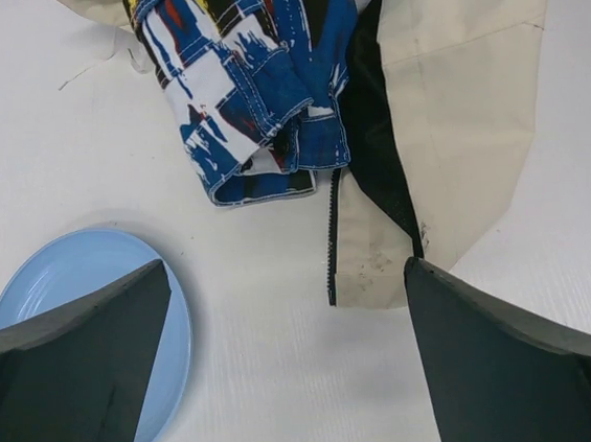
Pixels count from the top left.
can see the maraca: No.
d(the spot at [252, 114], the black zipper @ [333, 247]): 124 mm.
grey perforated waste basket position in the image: Grey perforated waste basket not found.
